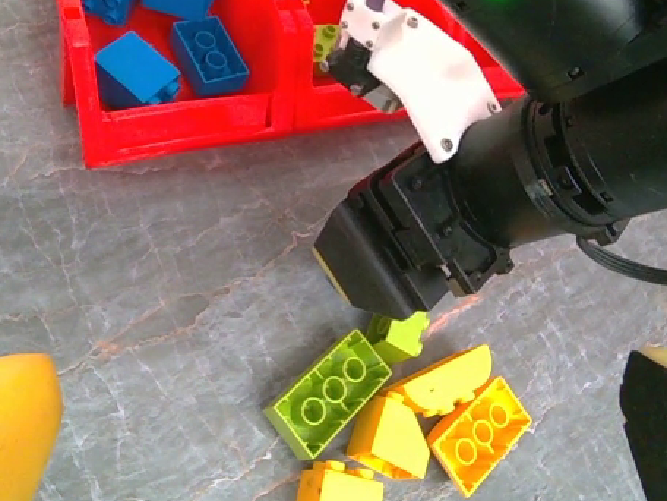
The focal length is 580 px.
Prompt: I'd like to know the width of the green brick at 322,403.
Response: About 3.2 centimetres.

Prompt: Give me the longest visible dimension of the green brick at 322,403.
Response: About 6.6 centimetres.

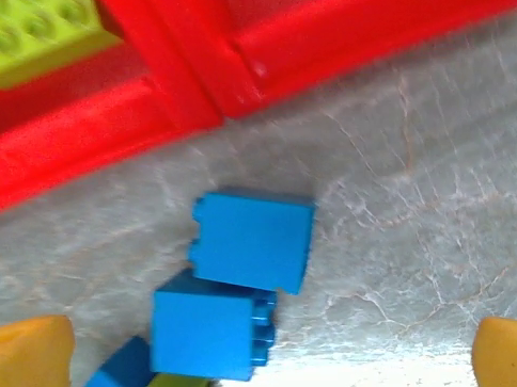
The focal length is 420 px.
Prompt: I'd like to know the width of the blue lego at 213,327.
Response: About 3.5 centimetres.

Prompt: Give me the longest visible dimension of the blue lego at 213,327.
Response: About 4.9 centimetres.

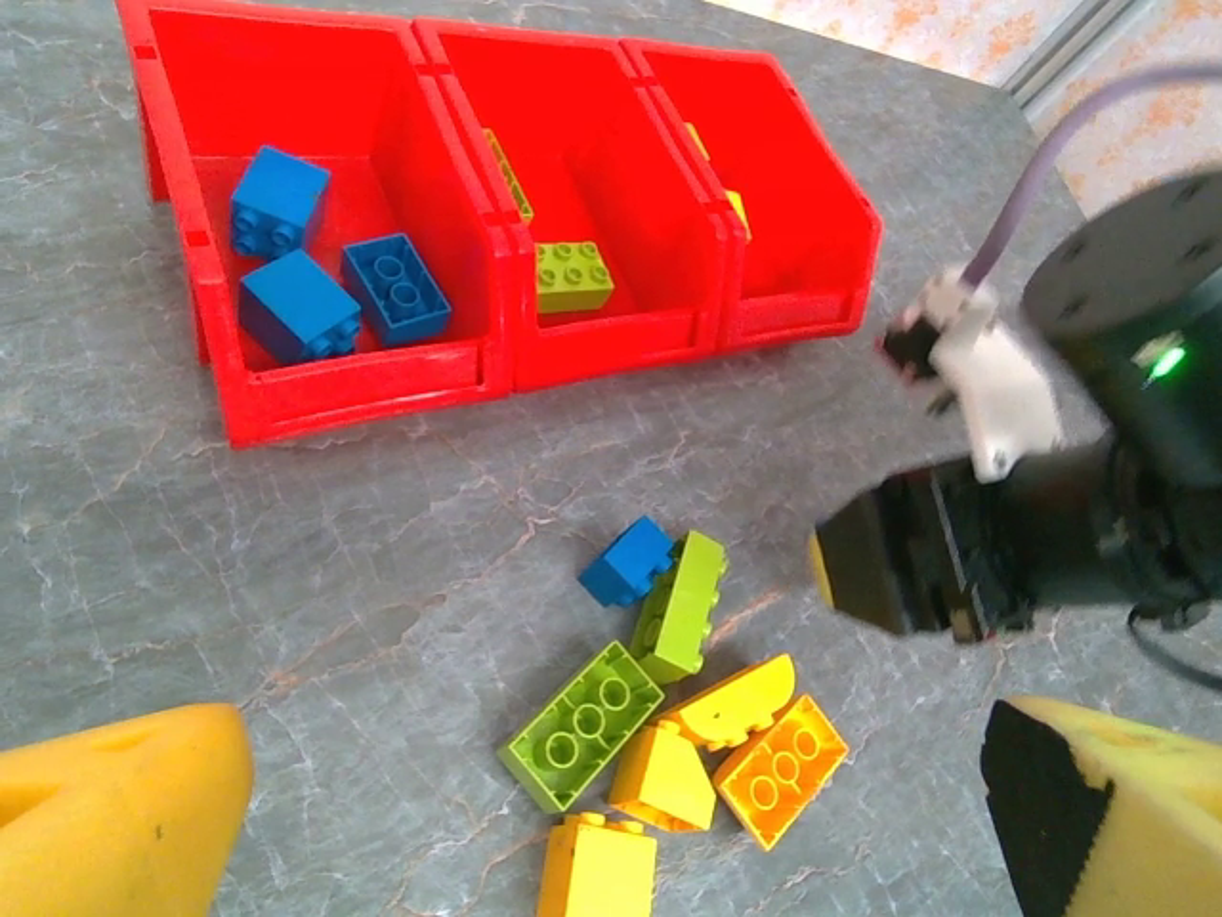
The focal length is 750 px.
Prompt: I'd like to know the width of the green lego at 592,717.
Response: About 3.2 centimetres.

Prompt: Give me the longest visible dimension of the green lego at 592,717.
Response: About 6.6 centimetres.

